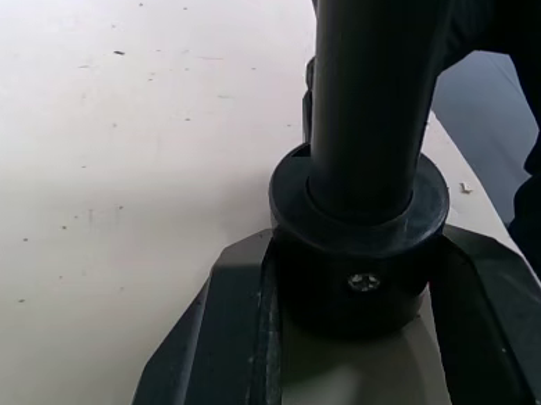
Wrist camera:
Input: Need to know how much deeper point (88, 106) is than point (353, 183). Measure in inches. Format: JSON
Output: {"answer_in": 2.2}
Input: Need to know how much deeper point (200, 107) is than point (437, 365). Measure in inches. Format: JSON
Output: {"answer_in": 1.5}
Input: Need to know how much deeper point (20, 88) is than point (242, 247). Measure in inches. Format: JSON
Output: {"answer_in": 2.0}
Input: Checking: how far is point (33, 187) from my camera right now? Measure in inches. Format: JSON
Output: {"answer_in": 4.5}
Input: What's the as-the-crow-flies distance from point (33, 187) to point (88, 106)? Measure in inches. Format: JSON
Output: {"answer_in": 1.0}
